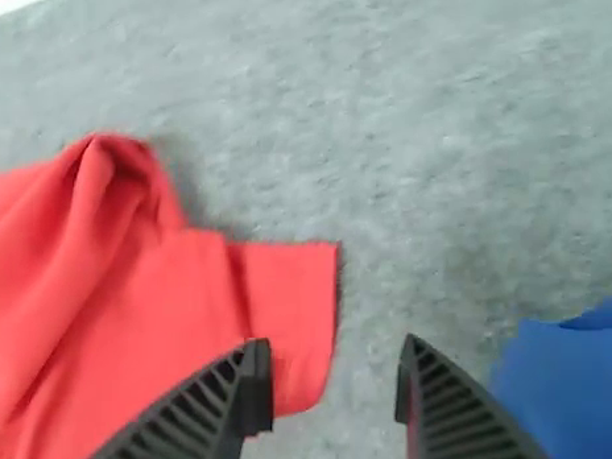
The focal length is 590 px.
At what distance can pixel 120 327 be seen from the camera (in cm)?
25.9

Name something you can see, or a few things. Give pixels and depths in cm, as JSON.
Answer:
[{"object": "red shirt", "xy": [70, 292], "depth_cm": 24.1}]

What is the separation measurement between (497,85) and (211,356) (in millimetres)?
196

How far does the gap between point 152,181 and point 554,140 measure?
0.196 m

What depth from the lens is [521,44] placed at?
313 mm

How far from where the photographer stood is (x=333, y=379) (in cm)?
27.0

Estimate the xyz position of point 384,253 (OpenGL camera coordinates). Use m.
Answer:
(0.038, -0.012, -0.287)

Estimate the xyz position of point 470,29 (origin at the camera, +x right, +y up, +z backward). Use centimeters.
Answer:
(8.8, 10.6, -32.4)

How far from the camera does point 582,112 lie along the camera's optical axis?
0.291 metres

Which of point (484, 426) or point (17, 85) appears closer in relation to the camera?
point (484, 426)

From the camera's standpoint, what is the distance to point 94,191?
0.862ft

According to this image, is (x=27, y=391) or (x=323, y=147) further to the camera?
(x=323, y=147)

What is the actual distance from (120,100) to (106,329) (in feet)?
0.533

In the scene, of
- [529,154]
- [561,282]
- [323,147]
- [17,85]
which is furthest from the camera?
[17,85]

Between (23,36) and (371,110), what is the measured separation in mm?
247

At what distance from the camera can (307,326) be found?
0.274m

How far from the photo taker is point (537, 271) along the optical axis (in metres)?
0.267

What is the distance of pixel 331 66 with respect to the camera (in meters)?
0.336
